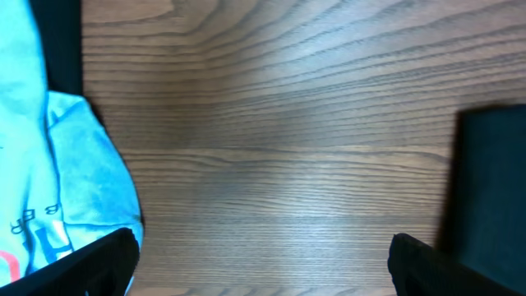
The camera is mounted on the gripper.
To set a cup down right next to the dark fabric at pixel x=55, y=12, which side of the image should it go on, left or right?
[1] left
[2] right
[1]
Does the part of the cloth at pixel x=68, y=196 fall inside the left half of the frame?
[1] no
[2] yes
[2]
